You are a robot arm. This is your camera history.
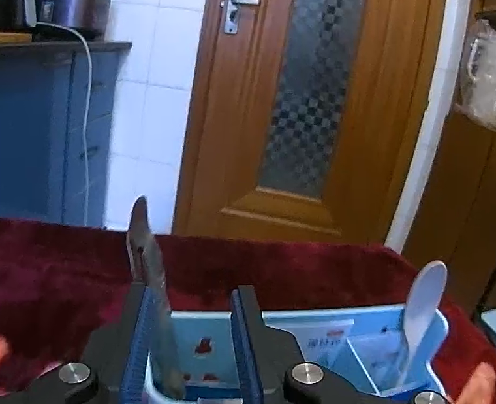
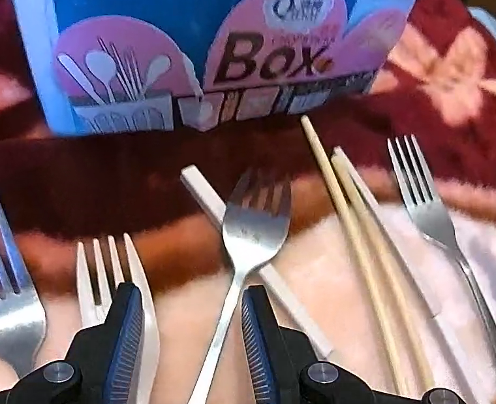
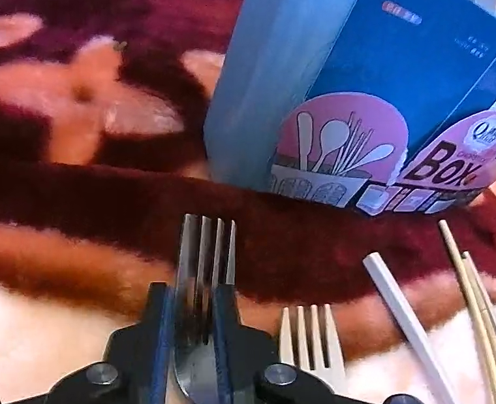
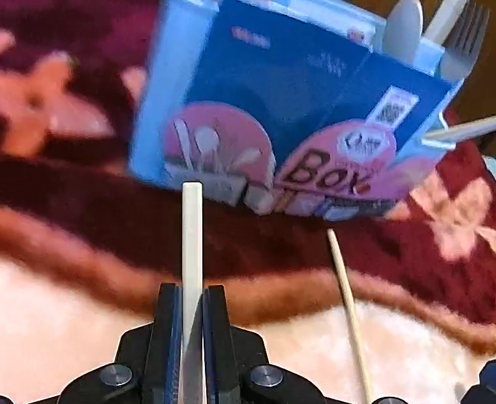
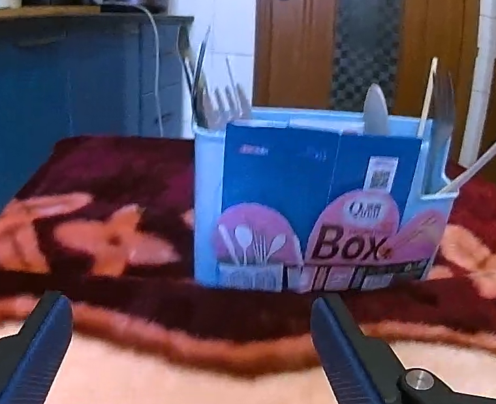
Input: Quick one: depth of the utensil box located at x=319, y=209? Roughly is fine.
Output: ~24 centimetres
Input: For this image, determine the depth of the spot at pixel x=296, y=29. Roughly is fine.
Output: ~140 centimetres
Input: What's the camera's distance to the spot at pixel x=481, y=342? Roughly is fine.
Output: ~22 centimetres
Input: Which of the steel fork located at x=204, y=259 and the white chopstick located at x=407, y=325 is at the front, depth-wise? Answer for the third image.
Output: the steel fork
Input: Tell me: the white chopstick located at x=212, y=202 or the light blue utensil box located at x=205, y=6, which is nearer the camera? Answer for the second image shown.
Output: the light blue utensil box
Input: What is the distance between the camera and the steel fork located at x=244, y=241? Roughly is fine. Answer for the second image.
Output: ~14 centimetres
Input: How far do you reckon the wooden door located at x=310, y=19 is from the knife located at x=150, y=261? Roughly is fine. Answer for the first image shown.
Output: ~133 centimetres
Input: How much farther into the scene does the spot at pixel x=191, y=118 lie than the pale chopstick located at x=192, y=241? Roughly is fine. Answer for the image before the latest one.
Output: ~5 centimetres
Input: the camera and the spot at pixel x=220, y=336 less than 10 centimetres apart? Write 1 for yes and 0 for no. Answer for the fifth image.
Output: 0
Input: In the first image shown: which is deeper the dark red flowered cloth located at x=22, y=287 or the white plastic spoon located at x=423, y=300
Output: the dark red flowered cloth
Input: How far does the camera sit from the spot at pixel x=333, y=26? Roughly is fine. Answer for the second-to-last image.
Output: ~21 centimetres
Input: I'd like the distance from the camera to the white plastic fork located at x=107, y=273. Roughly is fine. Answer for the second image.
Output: ~14 centimetres
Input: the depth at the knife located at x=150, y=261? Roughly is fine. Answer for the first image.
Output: ~18 centimetres
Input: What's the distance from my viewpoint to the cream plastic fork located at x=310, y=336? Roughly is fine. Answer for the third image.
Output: ~14 centimetres
